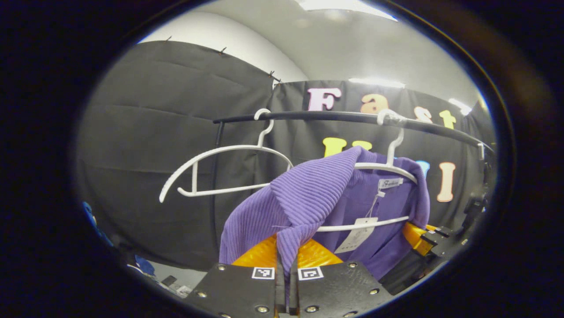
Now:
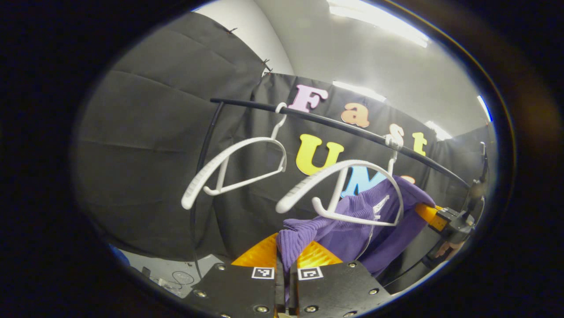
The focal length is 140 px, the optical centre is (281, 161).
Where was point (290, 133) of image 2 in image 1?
[311, 139]
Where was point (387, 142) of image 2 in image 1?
[381, 119]
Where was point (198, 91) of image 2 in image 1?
[213, 114]
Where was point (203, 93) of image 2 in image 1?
[218, 116]
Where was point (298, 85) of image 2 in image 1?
[309, 89]
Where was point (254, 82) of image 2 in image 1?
[267, 96]
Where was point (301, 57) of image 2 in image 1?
[308, 61]
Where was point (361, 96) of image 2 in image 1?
[375, 85]
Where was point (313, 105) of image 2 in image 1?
[328, 106]
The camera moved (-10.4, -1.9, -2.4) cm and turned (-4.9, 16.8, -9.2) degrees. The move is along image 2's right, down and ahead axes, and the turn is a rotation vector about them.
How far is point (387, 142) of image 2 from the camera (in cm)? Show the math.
Match in image 1: (381, 119)
Lens distortion: too large to triangulate
Estimated depth ≈ 22.6 cm
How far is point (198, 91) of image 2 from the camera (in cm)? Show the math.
Match in image 1: (213, 114)
Lens distortion: too large to triangulate
Estimated depth ≈ 67.4 cm
